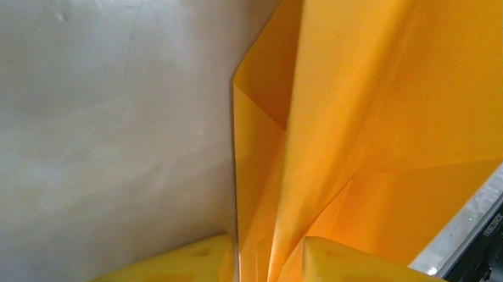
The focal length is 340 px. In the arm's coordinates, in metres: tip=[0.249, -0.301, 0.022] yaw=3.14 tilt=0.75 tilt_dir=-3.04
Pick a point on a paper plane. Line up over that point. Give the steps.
Paper plane: at (382, 77)
Spot straight below the gripper: (268, 252)
Gap right in the image ≈ 0.034 m
Gap up in the image ≈ 0.046 m
Image right, in the arm's axes = (cos(yaw), sin(yaw)) = (cos(3.14), sin(3.14)) = (-1.000, 0.002)
Image up, in the arm's axes = (-sin(yaw), cos(yaw)) = (-0.002, -1.000)
Move = gap right × image right + gap up × image up = 0.034 × (-1.000, 0.002) + 0.046 × (-0.002, -1.000) = (-0.034, -0.046) m
Goal = tip + move = (0.249, -0.301) + (-0.034, -0.046) = (0.215, -0.347) m
Length of the move = √((-0.034)² + (-0.046)²) = 0.057 m
Lined up to begin with (within 0.02 m)? 0.057 ≥ 0.02, so no
